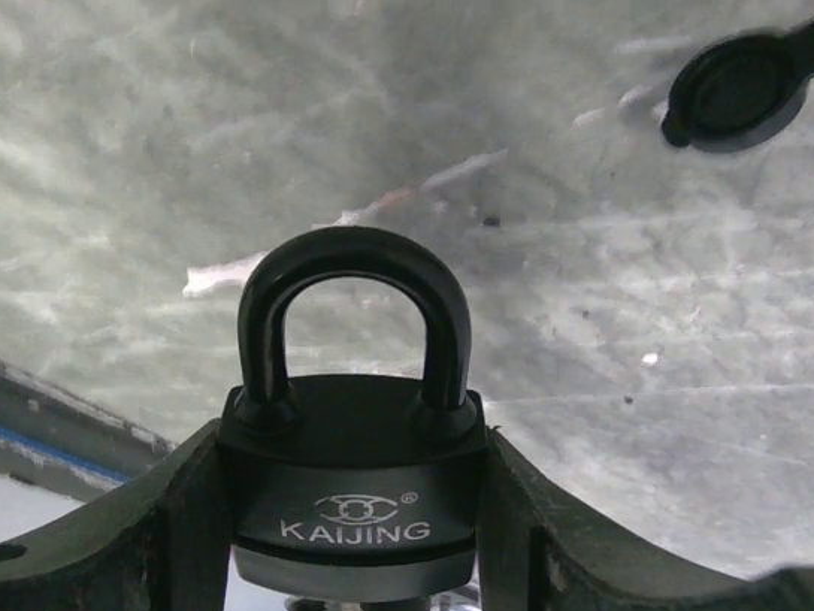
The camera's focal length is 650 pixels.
**Question:** How wide is the black padlock, so I know how far to open the claw (millimetres)? Roughly is fine. Write numbers in words.
**Answer:** Fifty-two millimetres

**Question:** Estimate depth: the black padlock. [millimetres] Roughly is fine. Write numbers in words.
**Answer:** One hundred twenty-three millimetres

